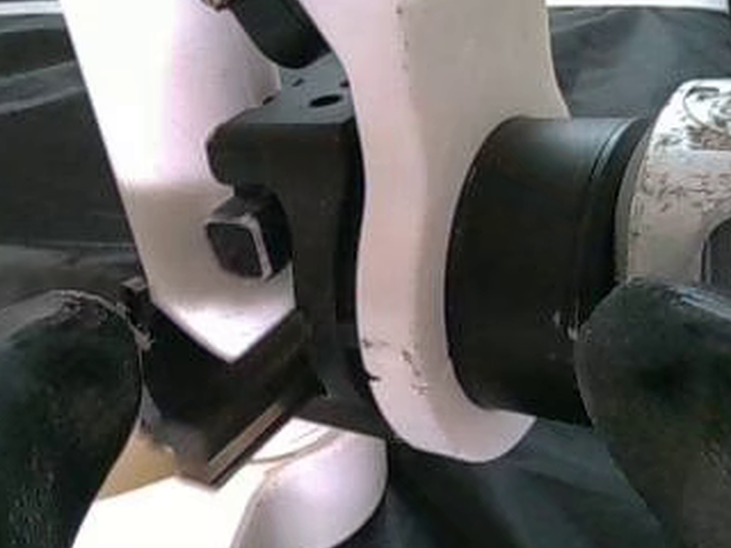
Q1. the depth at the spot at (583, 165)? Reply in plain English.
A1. Looking through the camera, the spot at (583, 165) is about 4.8 inches away.

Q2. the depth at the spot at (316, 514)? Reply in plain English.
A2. Looking through the camera, the spot at (316, 514) is about 10.0 inches away.

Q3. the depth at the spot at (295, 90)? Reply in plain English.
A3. Looking through the camera, the spot at (295, 90) is about 5.3 inches away.

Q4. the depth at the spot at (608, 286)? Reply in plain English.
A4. Looking through the camera, the spot at (608, 286) is about 4.7 inches away.

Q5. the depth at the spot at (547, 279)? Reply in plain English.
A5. Looking through the camera, the spot at (547, 279) is about 4.7 inches away.

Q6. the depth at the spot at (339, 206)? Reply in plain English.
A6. Looking through the camera, the spot at (339, 206) is about 4.9 inches away.

